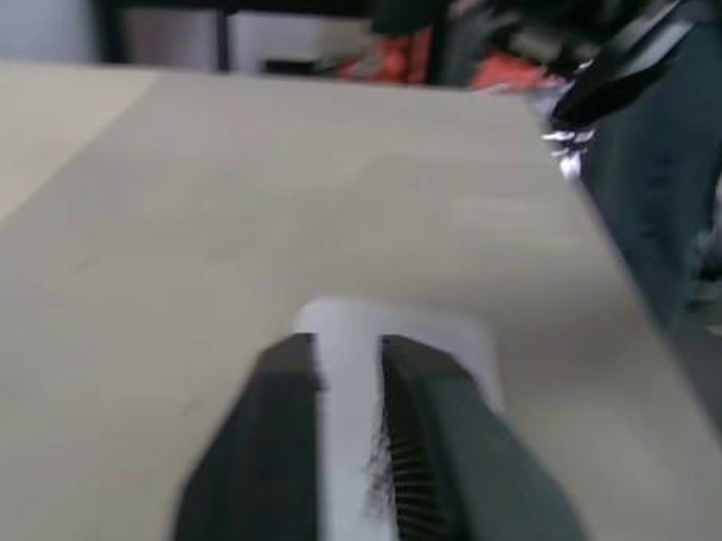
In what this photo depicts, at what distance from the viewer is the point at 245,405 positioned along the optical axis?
0.07m

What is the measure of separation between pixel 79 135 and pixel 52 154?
0.04 meters

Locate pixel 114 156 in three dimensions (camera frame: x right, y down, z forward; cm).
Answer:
(-18.5, -8.6, 46.7)

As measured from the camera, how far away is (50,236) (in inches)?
14.24

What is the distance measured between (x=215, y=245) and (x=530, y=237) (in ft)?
0.65

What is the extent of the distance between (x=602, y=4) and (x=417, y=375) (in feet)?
0.81

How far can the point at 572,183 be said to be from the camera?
0.49 meters

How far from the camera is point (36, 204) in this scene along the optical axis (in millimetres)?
393

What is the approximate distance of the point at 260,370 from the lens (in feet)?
0.26

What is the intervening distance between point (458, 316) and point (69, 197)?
26.2cm

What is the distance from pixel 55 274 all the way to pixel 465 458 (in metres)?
0.31

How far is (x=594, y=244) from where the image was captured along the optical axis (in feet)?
1.36

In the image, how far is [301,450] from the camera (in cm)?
6.6

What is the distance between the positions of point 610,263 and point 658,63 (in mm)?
169

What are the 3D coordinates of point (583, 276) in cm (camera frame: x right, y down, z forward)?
(12.8, 0.4, 37.9)

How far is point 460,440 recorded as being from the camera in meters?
0.07

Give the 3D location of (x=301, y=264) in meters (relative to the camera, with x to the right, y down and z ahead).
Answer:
(-0.034, -0.003, 0.355)

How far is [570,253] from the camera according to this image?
1.315 ft
